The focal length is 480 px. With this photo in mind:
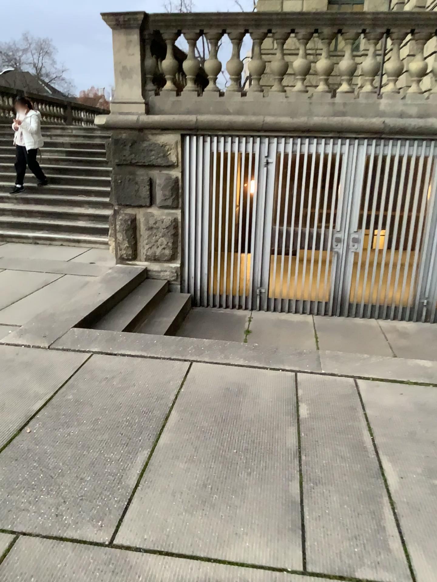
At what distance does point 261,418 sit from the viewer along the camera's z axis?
2.79 m

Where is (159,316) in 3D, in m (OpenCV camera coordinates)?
(-0.58, 0.32, 4.85)

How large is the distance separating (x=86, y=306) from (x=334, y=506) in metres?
3.10

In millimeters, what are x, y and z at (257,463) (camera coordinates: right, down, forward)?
(195, 885, 2385)

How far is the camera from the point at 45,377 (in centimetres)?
316

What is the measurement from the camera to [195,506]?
2.08 meters

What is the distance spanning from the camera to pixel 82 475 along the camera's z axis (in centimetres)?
223

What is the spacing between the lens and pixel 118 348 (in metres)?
3.67

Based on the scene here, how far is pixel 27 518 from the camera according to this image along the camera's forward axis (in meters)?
1.96

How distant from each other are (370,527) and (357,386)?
1271 millimetres

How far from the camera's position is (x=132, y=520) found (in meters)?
1.98

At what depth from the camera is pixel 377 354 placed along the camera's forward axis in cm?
373

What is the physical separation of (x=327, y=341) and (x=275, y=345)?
496 millimetres

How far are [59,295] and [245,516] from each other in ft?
11.0

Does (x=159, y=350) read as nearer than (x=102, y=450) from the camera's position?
No

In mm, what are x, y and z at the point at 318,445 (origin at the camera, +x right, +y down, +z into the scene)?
(532, 848, 2545)

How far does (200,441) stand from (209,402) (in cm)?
42

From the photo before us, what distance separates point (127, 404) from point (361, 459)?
135 centimetres

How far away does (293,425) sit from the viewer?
8.96ft
